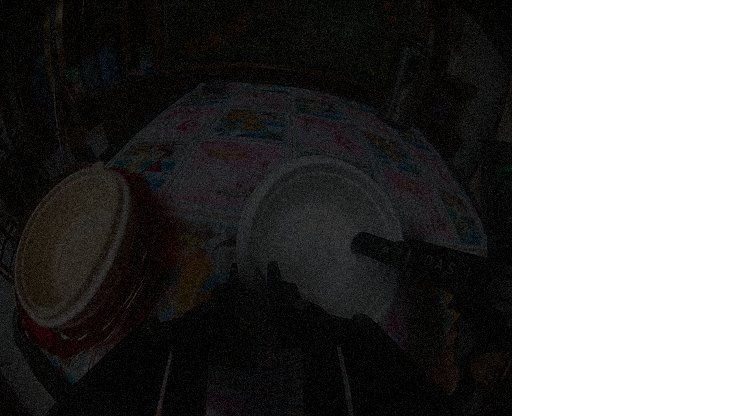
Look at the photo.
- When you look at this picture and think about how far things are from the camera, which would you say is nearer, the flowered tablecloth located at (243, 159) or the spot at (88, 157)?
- The flowered tablecloth located at (243, 159) is in front.
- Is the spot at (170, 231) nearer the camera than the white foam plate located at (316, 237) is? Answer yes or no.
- no
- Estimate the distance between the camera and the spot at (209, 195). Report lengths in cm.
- 21.4 centimetres.
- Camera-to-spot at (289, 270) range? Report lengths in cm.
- Estimated at 14.6 centimetres.
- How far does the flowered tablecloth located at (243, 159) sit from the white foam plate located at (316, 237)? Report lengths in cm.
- Best guess: 15.0 centimetres.
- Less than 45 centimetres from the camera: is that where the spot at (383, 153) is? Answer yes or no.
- yes
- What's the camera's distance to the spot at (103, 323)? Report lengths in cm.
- 8.9 centimetres from the camera.
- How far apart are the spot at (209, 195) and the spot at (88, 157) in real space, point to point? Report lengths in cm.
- Close to 211.4 centimetres.
